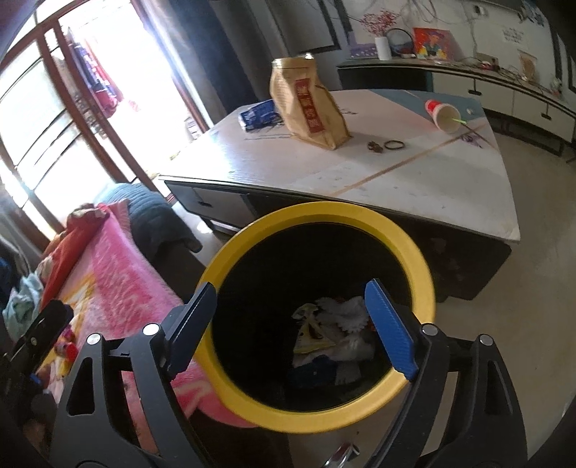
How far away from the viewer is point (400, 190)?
374 mm

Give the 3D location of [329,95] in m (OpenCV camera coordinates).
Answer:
(0.104, -0.332, 0.476)

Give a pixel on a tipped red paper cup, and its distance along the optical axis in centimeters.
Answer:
(441, 113), 41.1 centimeters

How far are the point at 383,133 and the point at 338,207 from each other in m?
0.379

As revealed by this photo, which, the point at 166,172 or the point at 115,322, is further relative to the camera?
the point at 166,172

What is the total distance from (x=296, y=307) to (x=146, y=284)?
0.284m

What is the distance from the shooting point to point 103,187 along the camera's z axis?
1.253 m

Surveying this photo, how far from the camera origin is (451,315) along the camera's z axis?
0.496 meters

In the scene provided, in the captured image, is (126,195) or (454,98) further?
(126,195)

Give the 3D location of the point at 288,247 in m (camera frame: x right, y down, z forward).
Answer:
(0.001, 0.026, 0.325)

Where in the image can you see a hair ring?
(394, 145)

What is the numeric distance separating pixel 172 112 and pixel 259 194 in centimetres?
252.9

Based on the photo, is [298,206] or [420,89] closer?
[298,206]

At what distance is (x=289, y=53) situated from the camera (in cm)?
153.2

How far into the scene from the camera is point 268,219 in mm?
312

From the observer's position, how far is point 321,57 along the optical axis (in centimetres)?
164.0

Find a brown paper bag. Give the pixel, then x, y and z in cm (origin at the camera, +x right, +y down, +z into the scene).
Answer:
(310, 104), at (5.1, -28.9, 45.8)

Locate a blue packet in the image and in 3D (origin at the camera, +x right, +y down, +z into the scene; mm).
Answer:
[259,115], at (-115, -460, 812)

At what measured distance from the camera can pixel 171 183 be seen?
34.65 inches

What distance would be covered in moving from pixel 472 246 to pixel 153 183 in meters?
1.973

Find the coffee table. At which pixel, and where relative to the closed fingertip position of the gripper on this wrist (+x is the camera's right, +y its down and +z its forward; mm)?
(432, 180), offset (282, -132, 232)

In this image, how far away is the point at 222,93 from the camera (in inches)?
59.46
